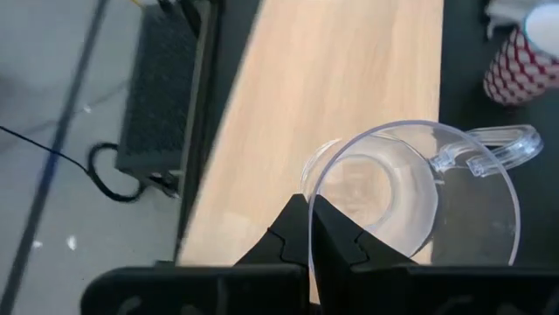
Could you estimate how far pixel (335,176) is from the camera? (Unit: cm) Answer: 16.8 centimeters
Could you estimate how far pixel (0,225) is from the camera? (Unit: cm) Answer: 130.9 centimeters
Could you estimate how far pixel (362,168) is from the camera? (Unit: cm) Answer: 16.6 centimeters
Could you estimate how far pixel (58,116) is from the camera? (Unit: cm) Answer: 150.8 centimeters
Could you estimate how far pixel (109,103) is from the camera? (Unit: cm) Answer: 149.9 centimeters
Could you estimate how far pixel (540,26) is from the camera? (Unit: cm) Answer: 31.6 centimeters
